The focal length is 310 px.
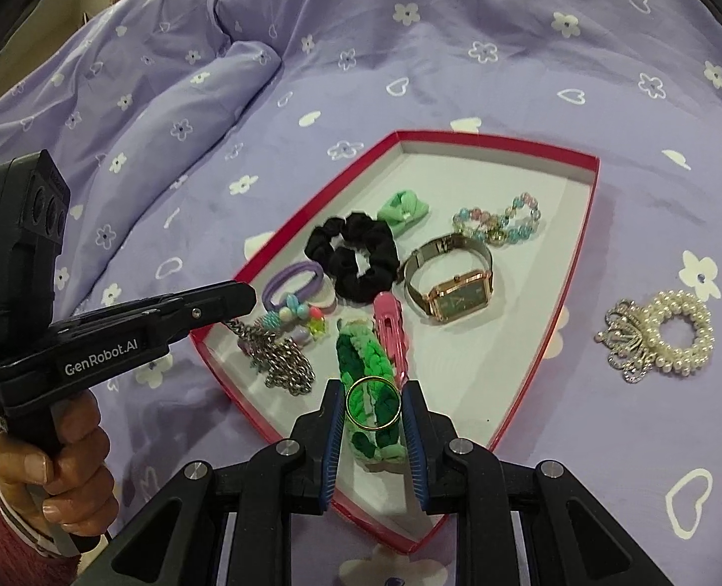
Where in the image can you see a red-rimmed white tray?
[574,246]

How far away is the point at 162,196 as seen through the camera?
1.567ft

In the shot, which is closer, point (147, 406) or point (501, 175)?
point (147, 406)

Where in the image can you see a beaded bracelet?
[506, 220]

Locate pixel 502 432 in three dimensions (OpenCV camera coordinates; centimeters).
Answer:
(5.4, 5.4, 10.1)

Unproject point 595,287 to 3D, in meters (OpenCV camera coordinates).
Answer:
(0.143, -0.006, 0.147)

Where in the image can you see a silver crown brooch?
(623, 342)

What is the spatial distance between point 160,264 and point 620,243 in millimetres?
470

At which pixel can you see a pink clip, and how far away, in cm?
(391, 327), 16.7 cm

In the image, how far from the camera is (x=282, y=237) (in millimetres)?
251

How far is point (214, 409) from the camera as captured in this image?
7.04 inches

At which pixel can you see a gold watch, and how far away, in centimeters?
[456,295], 15.9 centimeters

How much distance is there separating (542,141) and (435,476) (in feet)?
1.02

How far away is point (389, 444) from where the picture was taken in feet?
0.37

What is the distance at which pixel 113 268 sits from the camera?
0.40 metres

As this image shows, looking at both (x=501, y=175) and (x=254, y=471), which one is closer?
(x=254, y=471)

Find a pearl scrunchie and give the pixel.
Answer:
(683, 332)

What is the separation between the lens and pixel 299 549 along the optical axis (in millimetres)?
101

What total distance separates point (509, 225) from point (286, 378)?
179 mm

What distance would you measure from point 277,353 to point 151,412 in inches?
5.01

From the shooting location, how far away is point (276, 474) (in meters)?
0.07

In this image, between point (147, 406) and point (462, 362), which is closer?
point (462, 362)

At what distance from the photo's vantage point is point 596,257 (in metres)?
0.16
